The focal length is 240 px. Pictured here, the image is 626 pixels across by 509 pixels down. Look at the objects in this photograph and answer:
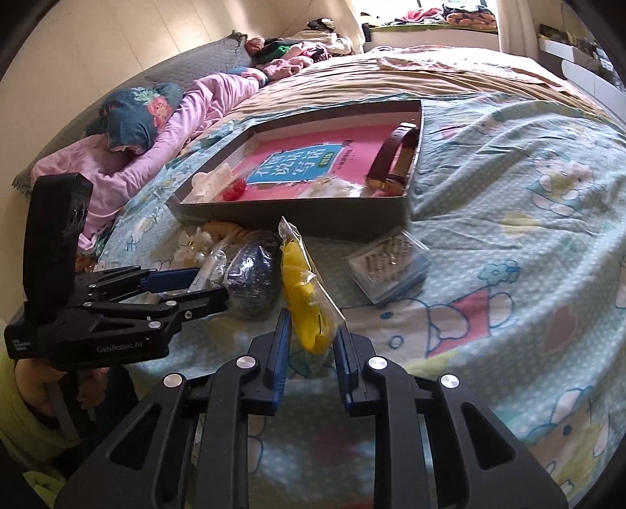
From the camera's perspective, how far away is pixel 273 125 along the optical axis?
0.371 m

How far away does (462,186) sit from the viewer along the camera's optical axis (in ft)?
0.552

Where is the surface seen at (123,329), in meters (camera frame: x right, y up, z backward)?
(-0.095, -0.036, -0.090)

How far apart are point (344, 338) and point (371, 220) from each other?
0.298 feet

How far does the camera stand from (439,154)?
0.679 feet

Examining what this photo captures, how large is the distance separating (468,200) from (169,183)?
1.867 feet

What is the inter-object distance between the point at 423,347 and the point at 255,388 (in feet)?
0.289

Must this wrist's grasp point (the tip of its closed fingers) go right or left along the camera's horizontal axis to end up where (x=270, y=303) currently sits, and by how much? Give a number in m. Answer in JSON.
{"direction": "left", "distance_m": 0.028}

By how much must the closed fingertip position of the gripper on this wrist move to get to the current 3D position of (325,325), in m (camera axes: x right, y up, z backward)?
(0.005, 0.007, 0.027)

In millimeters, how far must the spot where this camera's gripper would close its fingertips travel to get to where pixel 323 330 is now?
29

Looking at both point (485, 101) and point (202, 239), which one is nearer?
point (202, 239)

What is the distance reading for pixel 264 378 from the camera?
6.9 cm

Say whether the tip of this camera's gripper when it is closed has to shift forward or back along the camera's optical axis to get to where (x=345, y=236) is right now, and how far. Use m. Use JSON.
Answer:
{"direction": "forward", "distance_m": 0.048}

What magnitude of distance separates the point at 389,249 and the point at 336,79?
81.2cm

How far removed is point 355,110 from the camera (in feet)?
0.973

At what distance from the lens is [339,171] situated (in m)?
0.242

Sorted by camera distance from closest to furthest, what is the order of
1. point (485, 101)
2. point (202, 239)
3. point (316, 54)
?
1. point (202, 239)
2. point (485, 101)
3. point (316, 54)

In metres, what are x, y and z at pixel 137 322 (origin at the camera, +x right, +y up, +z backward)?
(-0.090, -0.033, -0.098)

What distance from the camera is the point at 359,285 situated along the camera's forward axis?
13.8cm

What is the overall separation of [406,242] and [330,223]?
0.192 feet

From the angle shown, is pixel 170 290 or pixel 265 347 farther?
pixel 170 290

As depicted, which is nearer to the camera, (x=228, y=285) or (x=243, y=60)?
(x=228, y=285)

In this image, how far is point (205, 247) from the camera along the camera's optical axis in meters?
0.215

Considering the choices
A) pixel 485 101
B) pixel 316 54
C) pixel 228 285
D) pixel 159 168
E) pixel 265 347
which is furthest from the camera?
pixel 316 54

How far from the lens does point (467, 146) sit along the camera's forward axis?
0.196 metres

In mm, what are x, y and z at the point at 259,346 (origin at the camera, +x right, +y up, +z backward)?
(-19, -33, -84)

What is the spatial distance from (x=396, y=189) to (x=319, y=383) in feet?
0.470
